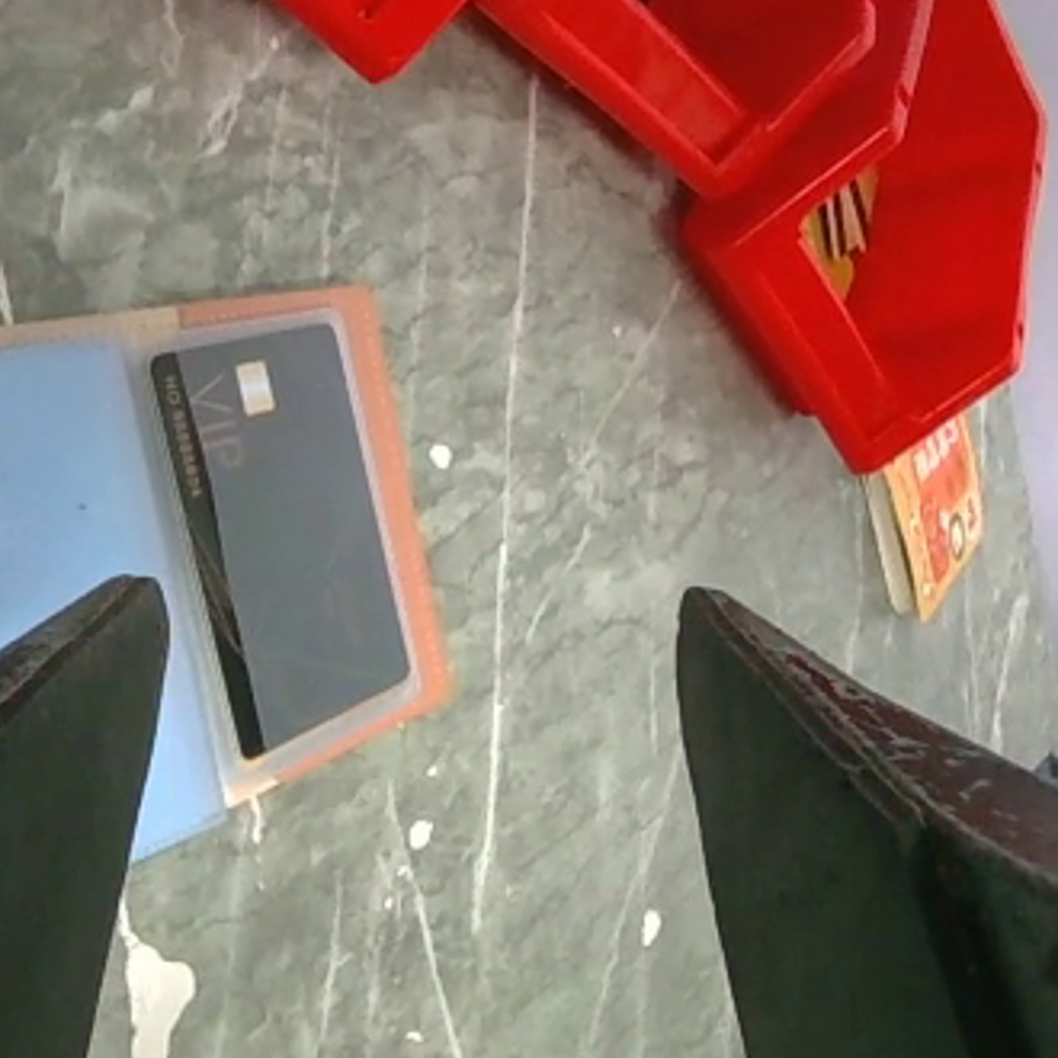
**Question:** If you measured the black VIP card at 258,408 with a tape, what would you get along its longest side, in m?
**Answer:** 0.084 metres.

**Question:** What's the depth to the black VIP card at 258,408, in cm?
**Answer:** 27.0 centimetres.

